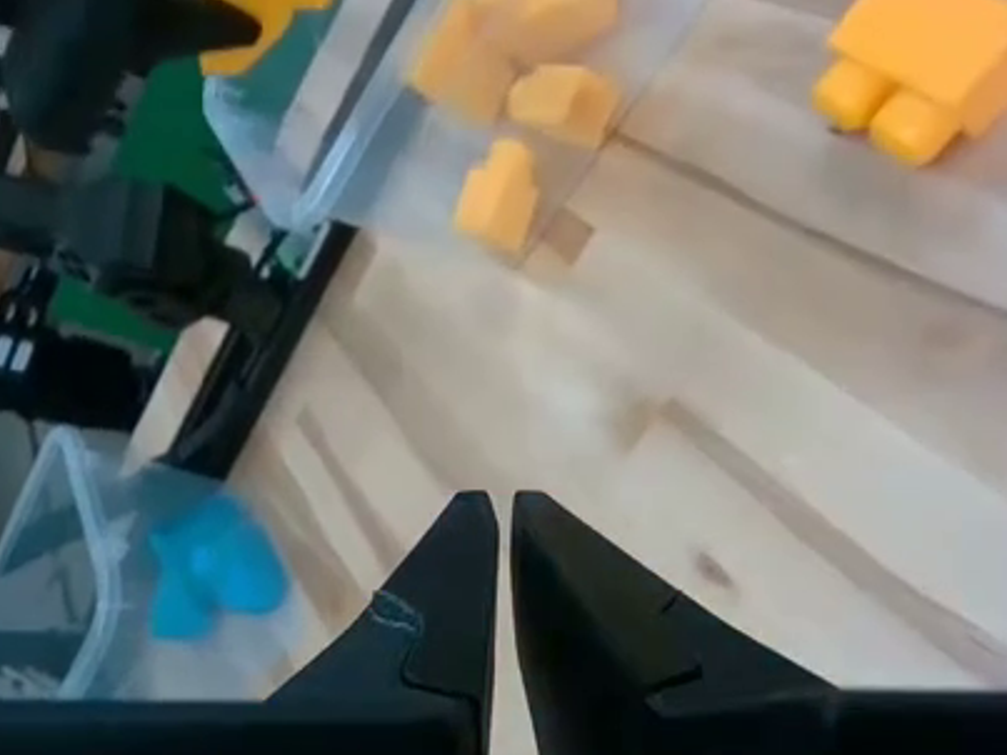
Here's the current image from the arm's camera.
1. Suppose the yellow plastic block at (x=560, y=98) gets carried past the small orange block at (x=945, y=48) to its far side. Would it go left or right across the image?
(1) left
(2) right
2
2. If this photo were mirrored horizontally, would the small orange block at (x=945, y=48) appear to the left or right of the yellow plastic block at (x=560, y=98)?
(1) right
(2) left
2
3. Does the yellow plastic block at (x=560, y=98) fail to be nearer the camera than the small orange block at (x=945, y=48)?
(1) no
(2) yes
2
